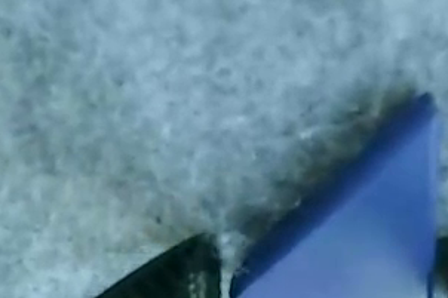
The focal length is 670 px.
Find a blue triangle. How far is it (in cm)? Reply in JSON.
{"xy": [337, 279], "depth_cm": 10.7}
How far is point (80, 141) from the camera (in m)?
0.11
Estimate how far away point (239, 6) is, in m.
0.10
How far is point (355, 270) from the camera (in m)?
0.10
